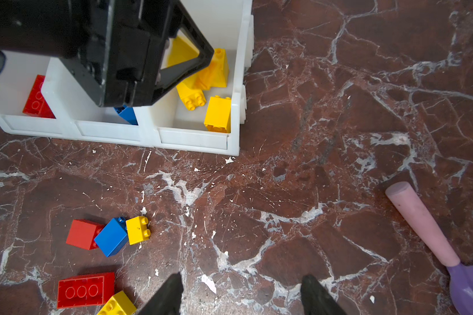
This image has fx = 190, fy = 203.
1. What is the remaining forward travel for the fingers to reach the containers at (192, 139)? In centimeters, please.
18.3 cm
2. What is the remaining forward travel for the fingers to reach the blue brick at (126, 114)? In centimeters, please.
21.7 cm
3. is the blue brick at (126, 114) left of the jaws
yes
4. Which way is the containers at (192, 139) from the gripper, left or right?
left
